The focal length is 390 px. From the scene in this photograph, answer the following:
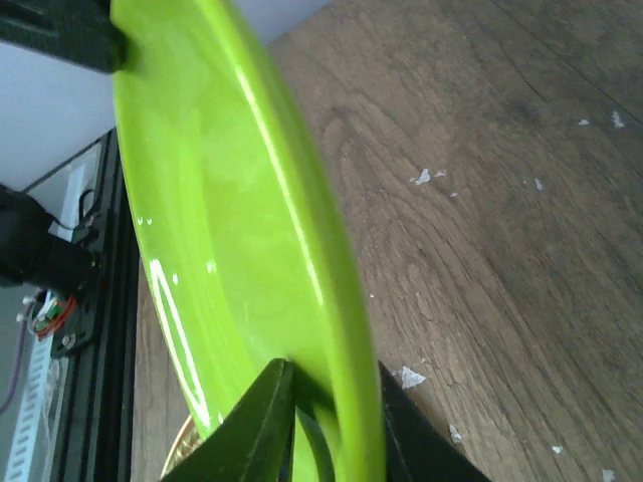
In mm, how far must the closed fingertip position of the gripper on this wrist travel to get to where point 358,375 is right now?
41

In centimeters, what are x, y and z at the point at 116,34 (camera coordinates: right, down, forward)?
(-5.5, -5.6, 10.5)

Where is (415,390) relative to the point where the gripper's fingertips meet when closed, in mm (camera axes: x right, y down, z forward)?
(62, 64, 163)

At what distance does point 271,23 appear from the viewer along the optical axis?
59.6 cm

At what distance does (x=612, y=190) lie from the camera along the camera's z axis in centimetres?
25.9

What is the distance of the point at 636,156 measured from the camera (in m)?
0.262

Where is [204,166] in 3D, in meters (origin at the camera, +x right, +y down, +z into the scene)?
(-0.038, -0.025, 0.129)

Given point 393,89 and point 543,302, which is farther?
point 393,89

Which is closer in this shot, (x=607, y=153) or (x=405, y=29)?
(x=607, y=153)

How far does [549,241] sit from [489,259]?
0.039 meters

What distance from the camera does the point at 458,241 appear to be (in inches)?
11.49

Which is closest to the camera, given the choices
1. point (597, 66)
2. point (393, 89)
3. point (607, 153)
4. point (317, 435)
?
point (317, 435)

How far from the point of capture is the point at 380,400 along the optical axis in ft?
0.195

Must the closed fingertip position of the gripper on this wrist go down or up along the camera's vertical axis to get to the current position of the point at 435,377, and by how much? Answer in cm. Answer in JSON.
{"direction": "down", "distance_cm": 5.5}

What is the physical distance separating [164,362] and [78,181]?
16.68 inches

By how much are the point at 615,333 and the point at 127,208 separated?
555 millimetres

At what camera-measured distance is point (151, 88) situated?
0.406ft

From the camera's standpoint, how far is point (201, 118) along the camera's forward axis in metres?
0.117

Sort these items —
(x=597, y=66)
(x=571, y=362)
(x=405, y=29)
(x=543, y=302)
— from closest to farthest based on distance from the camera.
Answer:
(x=571, y=362) < (x=543, y=302) < (x=597, y=66) < (x=405, y=29)

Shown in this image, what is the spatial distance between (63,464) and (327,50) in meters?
0.527

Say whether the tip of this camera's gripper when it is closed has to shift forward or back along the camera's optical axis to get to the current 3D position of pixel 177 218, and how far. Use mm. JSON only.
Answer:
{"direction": "forward", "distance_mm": 60}

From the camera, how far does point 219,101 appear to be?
0.105m

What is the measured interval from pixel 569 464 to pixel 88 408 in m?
0.410

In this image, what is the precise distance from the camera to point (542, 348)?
236 mm

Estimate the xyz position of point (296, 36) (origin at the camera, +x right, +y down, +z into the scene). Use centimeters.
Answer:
(-3.1, -27.9, 53.2)

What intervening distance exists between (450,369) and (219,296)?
0.573 feet

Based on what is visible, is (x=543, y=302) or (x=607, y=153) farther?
(x=607, y=153)
